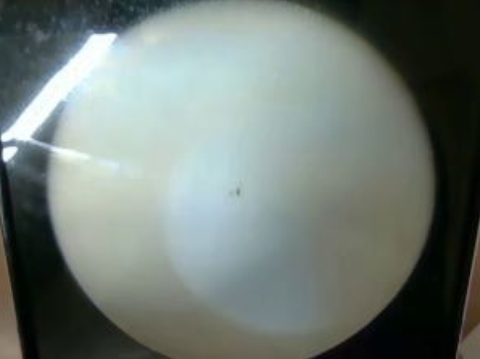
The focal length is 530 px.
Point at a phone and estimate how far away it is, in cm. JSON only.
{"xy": [239, 92], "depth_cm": 7.1}
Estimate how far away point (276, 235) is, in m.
0.078
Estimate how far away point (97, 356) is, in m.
0.087
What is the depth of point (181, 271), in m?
0.080
